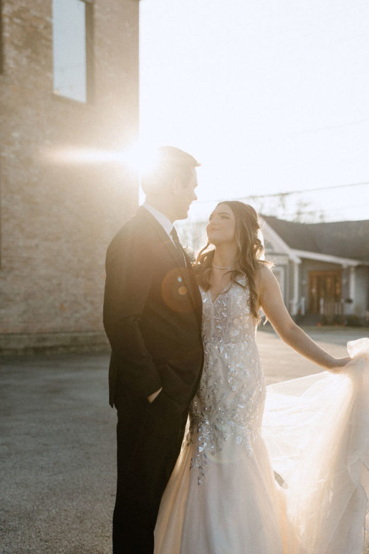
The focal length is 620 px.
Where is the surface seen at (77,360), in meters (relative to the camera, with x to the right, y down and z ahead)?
(-2.44, 1.91, 14.14)

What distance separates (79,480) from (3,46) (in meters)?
12.8

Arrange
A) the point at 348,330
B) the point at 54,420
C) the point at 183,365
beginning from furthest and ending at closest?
the point at 348,330
the point at 54,420
the point at 183,365

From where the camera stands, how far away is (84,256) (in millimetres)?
16607

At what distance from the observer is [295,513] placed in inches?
114

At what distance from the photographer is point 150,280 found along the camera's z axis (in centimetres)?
275

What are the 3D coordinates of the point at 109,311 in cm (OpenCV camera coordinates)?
(-33, 15, 273)

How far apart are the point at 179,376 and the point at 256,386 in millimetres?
467

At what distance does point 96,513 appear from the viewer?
4.11 metres

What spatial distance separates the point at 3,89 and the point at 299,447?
13778 mm

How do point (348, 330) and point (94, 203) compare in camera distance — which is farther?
point (348, 330)

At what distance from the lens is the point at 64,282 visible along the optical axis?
52.7 ft

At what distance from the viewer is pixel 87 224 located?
16764 millimetres

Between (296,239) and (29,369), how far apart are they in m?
29.9

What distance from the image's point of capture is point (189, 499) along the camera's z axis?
282 centimetres

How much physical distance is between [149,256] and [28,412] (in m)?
5.61

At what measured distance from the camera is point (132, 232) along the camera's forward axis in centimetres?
282

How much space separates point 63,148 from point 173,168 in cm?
1398

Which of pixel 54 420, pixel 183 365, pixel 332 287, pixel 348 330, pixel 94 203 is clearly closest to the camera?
pixel 183 365

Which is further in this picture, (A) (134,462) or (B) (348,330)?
(B) (348,330)

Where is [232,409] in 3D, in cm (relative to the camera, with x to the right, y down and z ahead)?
(23, 64, 292)

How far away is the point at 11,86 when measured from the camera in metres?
15.1
